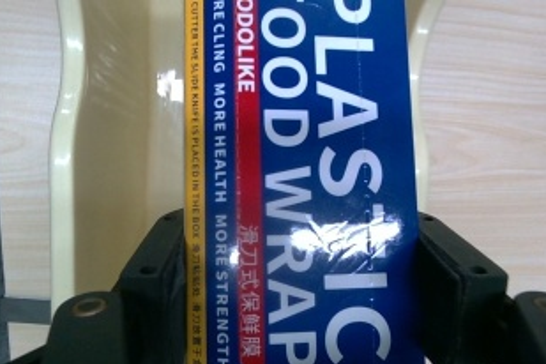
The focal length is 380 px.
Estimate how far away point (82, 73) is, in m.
0.168
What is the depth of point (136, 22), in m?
0.261
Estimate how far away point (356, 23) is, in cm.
10.0
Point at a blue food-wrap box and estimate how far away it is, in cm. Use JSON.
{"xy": [304, 348], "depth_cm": 8.8}
